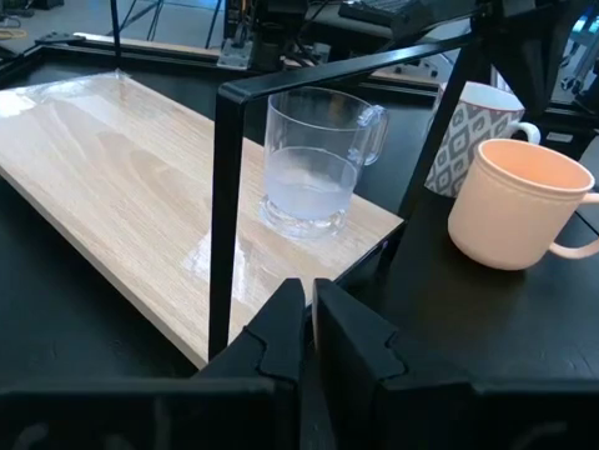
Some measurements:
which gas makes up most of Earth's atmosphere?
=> Nitrogen
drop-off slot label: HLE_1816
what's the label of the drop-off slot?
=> The drop-off slot label is HLE_1816.
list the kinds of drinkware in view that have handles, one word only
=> Mugs
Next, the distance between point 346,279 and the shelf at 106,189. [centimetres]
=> 19.8cm.
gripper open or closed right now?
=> Closed, or very nearly
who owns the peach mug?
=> Can't tell who owns it from the photo.
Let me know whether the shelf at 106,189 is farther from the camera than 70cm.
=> No.
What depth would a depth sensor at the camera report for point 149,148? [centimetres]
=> 35.6cm.
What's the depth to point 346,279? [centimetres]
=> 32.1cm.
